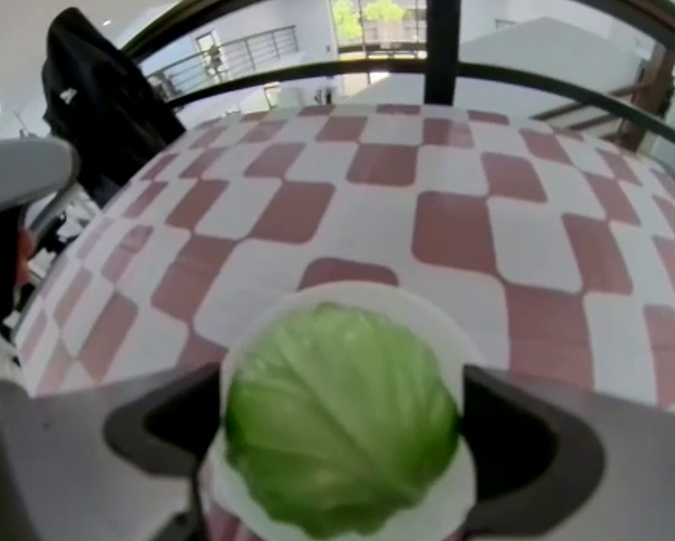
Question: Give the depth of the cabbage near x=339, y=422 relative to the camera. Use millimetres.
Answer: 73 millimetres

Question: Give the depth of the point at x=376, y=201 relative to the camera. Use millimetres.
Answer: 201 millimetres

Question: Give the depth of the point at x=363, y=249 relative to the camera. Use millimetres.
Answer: 175 millimetres

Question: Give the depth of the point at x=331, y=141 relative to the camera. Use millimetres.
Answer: 271 millimetres

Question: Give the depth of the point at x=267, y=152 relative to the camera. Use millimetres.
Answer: 281 millimetres

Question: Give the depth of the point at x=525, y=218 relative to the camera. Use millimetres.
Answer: 167 millimetres

